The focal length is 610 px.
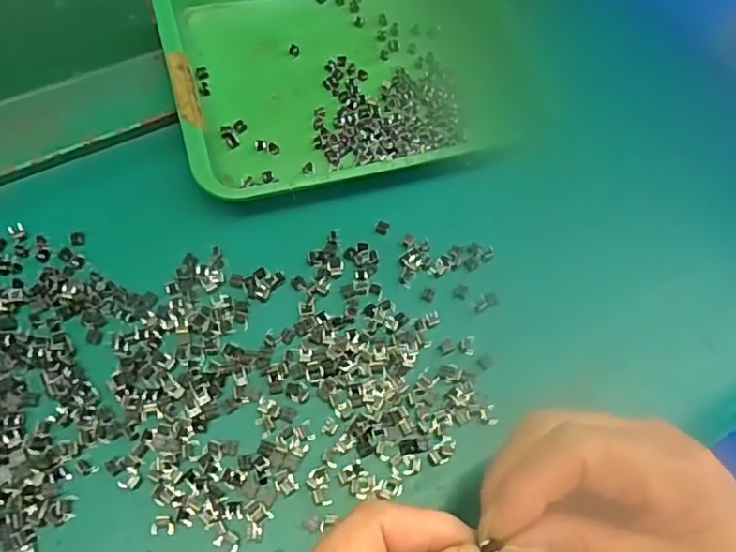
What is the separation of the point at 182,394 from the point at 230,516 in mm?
59

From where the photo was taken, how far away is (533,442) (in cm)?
20.4

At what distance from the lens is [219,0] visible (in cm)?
38.9

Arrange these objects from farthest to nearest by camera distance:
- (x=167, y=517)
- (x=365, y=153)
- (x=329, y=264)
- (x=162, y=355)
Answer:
(x=365, y=153), (x=329, y=264), (x=162, y=355), (x=167, y=517)

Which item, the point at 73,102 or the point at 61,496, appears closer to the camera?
the point at 61,496

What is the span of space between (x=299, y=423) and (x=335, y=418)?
0.016 meters

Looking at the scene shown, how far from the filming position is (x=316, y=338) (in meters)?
0.298

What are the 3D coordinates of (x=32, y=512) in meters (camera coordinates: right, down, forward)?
(-0.138, 0.097, 0.250)

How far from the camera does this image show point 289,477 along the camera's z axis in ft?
0.878

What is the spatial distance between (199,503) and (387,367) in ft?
0.338

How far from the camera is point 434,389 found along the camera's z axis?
11.50 inches

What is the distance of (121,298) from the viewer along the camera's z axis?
30.1cm

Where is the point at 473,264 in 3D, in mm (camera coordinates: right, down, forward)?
(57, -6, 328)

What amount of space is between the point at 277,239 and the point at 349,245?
0.039 meters

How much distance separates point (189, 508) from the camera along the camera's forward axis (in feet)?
0.843

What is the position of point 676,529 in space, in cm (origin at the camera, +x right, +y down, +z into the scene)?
(10.0, 8.2, 19.6)

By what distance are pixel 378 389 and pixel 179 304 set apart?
0.351ft

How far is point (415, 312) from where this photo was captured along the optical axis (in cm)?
31.2

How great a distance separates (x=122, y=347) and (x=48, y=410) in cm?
4.1

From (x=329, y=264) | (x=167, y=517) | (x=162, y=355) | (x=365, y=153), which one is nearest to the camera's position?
(x=167, y=517)

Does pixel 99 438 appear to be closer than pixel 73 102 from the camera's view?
Yes

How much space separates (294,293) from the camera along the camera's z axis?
0.311 m

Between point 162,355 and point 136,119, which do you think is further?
point 136,119
